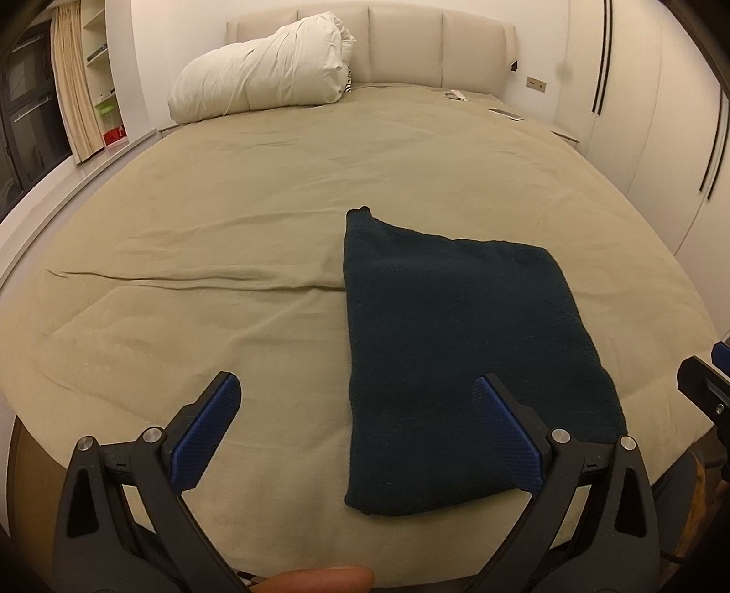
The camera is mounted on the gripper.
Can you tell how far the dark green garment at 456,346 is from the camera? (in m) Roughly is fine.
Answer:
0.20
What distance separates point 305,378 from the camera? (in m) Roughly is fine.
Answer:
0.21
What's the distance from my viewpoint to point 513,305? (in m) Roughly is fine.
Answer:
0.23
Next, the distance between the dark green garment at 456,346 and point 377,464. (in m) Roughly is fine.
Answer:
0.10
